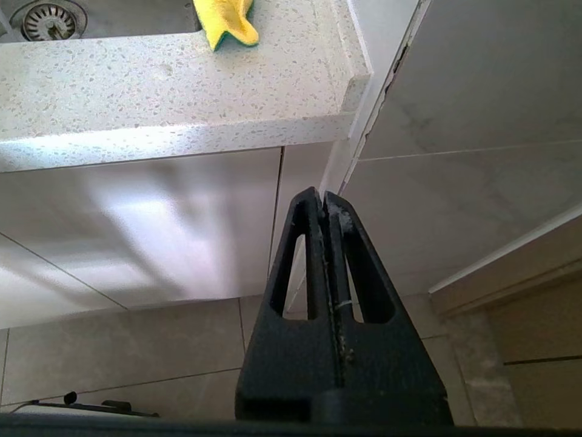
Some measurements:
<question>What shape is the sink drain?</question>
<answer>The sink drain is round.</answer>
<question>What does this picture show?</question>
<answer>A black gripper points down toward a tiled floor beside a speckled white counter with part of a sink and a yellow cloth-like item on it.</answer>
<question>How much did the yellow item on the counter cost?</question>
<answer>Can't tell from the photo.</answer>
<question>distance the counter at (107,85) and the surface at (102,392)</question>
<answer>43.8 in</answer>
